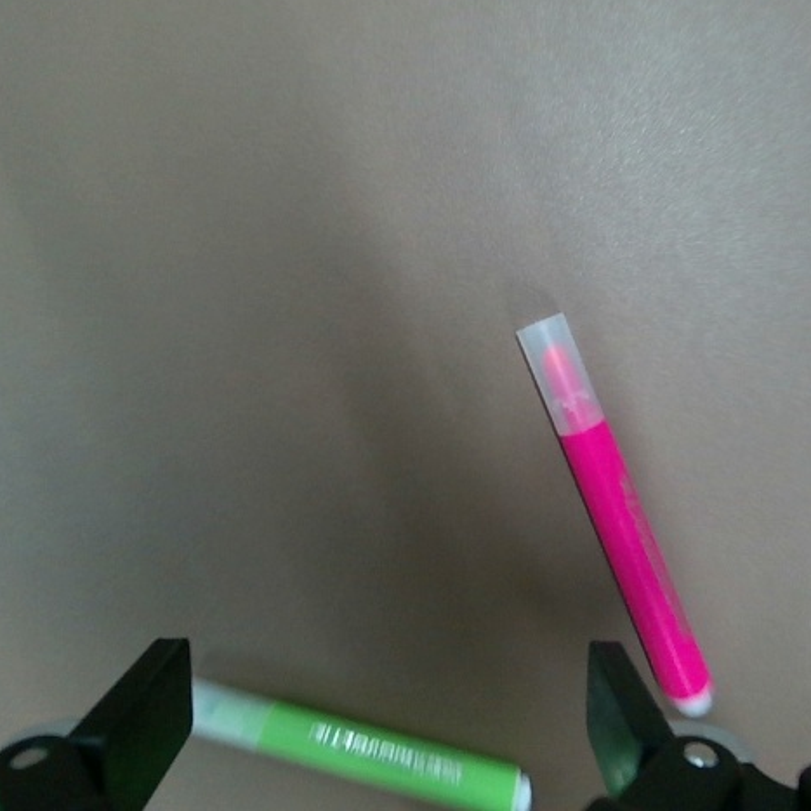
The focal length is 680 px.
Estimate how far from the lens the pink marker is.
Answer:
21 centimeters
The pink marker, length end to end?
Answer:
13 centimeters
